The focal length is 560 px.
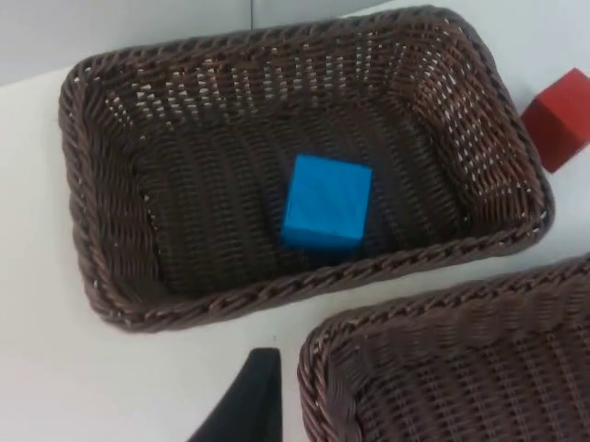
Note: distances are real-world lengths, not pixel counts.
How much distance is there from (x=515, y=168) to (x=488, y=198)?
30mm

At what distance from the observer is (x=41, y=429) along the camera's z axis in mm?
348

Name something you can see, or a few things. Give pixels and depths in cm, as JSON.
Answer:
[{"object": "red cube", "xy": [559, 128], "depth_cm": 41.7}, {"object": "blue cube", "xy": [326, 203], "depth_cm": 34.9}]

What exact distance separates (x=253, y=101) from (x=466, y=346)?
0.752 feet

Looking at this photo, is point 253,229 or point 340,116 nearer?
point 253,229

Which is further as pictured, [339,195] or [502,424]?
[339,195]

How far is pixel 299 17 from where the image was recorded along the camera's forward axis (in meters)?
0.50

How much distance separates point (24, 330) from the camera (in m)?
0.37

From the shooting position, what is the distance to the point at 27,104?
1.423 ft

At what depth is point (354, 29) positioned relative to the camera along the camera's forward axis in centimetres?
40.0

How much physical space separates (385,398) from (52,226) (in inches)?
10.04

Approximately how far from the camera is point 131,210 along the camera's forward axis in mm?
375

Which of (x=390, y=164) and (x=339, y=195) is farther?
(x=390, y=164)

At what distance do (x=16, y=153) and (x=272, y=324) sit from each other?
227 mm

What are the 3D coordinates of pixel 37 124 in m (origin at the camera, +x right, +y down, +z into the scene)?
(-0.196, -0.080, 0.428)

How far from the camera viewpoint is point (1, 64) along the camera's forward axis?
1.374ft

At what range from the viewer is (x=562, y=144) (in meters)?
0.42

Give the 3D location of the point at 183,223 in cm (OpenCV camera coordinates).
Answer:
(-7.9, -0.6, 39.0)
